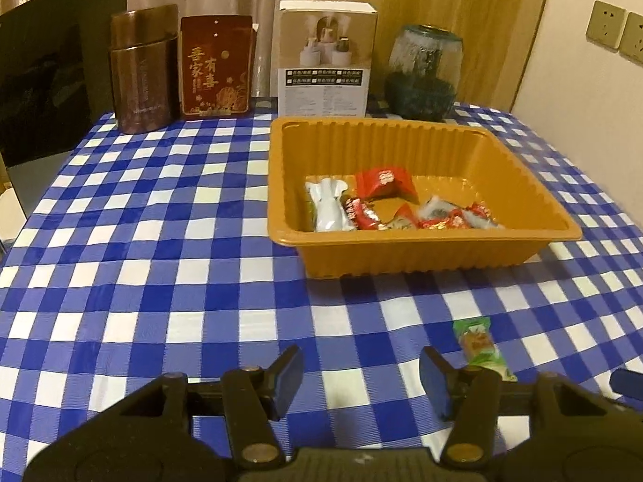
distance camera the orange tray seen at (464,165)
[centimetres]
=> ~42.4 centimetres
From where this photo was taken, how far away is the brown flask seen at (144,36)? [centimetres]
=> ~33.2 centimetres
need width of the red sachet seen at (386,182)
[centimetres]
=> ~3.2 centimetres
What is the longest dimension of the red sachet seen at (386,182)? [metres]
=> ~0.061 metres
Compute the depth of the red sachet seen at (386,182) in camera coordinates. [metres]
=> ~0.359 metres
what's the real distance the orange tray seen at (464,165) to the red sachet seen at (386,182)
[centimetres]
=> ~13.1 centimetres
